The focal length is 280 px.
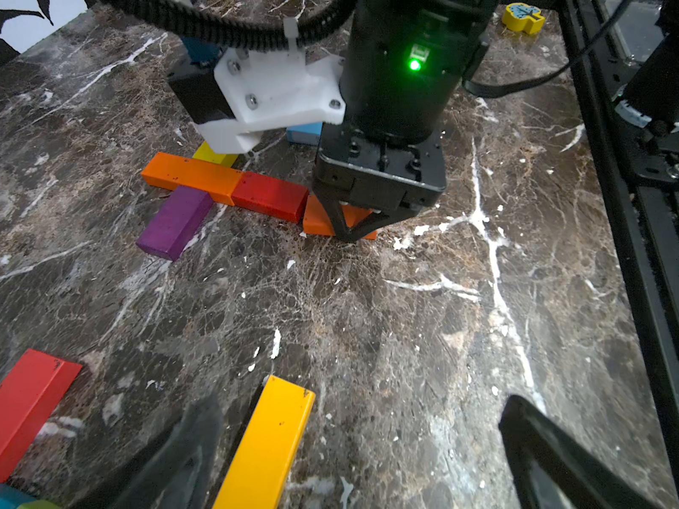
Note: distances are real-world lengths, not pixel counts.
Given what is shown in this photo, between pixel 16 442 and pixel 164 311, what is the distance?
9.2 cm

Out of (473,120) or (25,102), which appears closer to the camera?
(473,120)

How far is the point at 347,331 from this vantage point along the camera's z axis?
0.203 meters

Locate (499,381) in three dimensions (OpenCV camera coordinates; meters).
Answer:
(0.105, 0.078, 0.183)

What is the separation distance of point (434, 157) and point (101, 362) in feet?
0.802

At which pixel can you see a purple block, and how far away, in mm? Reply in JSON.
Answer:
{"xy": [174, 223], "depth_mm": 236}

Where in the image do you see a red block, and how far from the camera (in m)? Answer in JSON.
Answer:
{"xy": [270, 195], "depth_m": 0.246}

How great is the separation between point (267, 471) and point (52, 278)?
0.714 feet

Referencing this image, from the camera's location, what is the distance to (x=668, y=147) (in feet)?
0.820

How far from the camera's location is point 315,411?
18.1cm

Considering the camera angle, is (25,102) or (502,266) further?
(25,102)

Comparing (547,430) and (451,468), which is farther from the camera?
(451,468)

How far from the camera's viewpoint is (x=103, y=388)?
0.194 metres

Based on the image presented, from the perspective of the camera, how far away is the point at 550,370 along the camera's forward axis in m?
0.184

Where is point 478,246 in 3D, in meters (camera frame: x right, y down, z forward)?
(0.115, -0.007, 0.231)

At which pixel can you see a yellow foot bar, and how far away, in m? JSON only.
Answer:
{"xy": [269, 441], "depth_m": 0.162}

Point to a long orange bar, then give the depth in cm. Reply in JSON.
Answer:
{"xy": [190, 173], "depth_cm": 26.1}

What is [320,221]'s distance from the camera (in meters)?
0.230

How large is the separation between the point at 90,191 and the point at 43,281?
3.37 inches

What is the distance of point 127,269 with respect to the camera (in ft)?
0.769

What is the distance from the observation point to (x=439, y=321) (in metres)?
0.203
